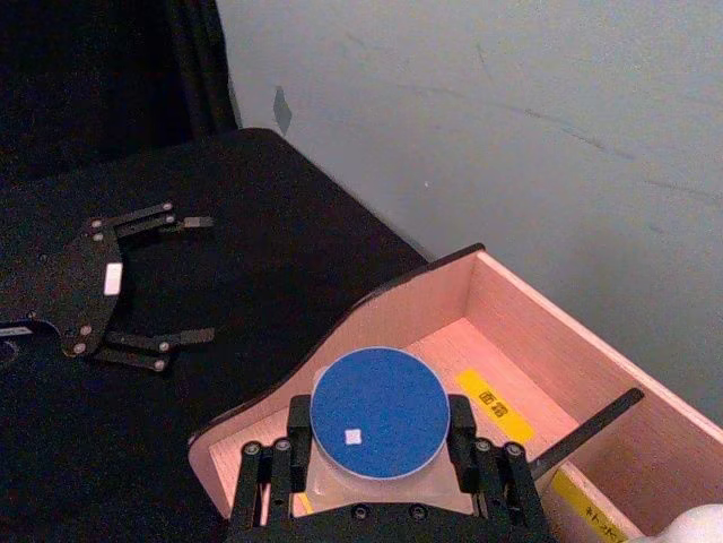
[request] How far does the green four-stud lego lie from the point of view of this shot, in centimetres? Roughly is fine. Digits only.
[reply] Not in this picture
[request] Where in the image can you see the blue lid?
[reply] (381,413)
